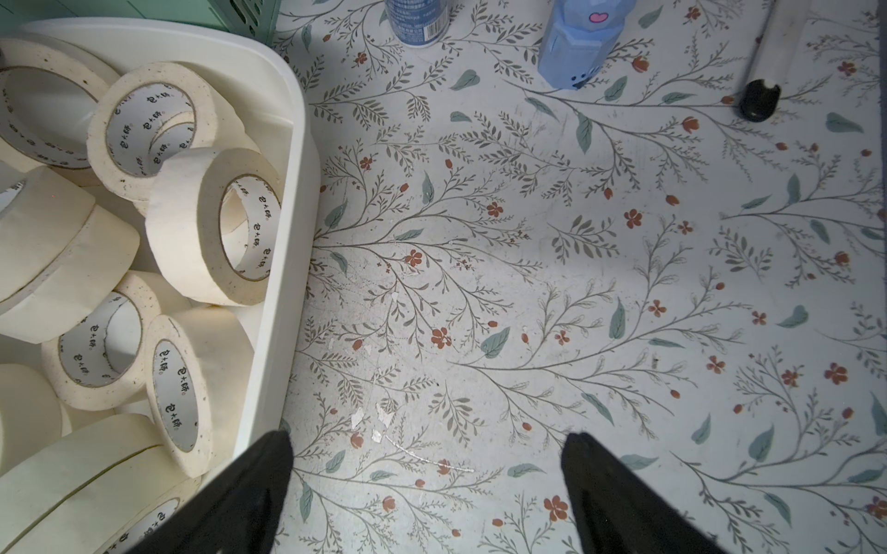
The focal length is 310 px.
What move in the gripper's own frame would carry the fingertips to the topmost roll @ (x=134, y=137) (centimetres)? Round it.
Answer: Left: 26 centimeters, up: 6 centimeters, forward: 23 centimeters
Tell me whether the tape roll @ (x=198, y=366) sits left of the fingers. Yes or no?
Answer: Yes
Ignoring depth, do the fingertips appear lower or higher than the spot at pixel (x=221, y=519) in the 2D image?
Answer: Higher
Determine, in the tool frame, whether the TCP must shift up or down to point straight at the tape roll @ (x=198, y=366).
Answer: Down
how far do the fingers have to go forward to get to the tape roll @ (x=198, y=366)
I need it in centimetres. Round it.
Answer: 9 centimeters
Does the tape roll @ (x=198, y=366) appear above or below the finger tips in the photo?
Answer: Above
